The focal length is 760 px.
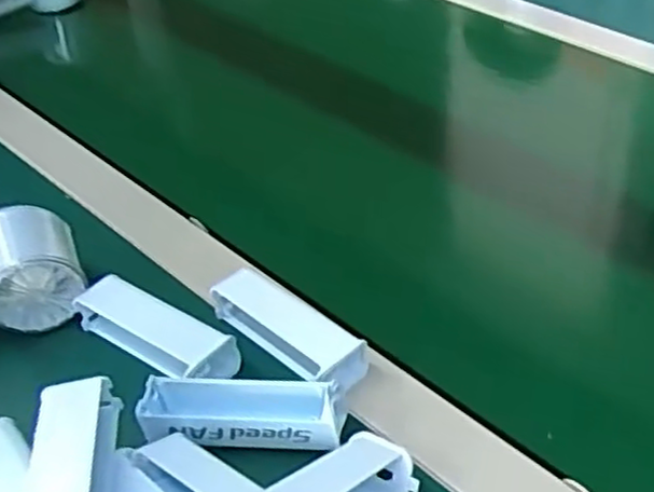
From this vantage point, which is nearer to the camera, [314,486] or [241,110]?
[314,486]

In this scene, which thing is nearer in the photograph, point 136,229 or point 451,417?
point 451,417

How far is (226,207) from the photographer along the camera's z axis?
1515 millimetres

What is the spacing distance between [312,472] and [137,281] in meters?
0.212

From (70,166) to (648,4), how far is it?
0.636 m

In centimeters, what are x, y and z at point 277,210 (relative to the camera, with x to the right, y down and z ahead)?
(-10.0, -7.2, 162.1)

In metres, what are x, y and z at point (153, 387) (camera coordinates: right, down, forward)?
(-0.092, 0.076, 0.421)

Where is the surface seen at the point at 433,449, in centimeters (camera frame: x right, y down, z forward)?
(5.5, 10.6, 39.0)

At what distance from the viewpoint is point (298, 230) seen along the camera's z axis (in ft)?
5.550

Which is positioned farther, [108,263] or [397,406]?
[108,263]

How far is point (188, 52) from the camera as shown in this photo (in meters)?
1.409

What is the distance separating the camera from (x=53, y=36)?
0.893 meters

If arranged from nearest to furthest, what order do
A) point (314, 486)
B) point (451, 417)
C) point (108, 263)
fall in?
1. point (314, 486)
2. point (451, 417)
3. point (108, 263)

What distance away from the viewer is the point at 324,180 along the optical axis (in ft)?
5.606

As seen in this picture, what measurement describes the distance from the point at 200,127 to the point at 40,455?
108.7cm

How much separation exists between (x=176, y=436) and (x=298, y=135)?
50.90 inches

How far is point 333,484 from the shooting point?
338 mm

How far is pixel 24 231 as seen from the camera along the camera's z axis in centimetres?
50.9

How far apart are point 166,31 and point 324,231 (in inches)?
22.53

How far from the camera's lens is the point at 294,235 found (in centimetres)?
168.1

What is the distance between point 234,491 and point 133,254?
24.8 cm

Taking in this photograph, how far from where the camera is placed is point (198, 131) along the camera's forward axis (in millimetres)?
1414

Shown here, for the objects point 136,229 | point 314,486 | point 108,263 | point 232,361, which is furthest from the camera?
point 136,229
